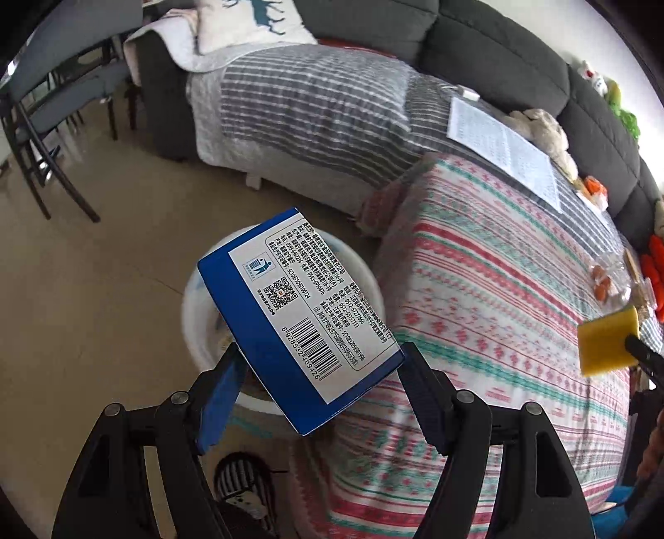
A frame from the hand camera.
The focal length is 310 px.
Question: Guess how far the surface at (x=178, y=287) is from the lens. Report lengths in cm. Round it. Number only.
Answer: 53

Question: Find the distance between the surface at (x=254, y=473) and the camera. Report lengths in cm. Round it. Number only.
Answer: 36

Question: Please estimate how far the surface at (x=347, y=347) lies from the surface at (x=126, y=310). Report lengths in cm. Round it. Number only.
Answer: 62

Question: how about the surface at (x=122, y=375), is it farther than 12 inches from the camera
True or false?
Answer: True

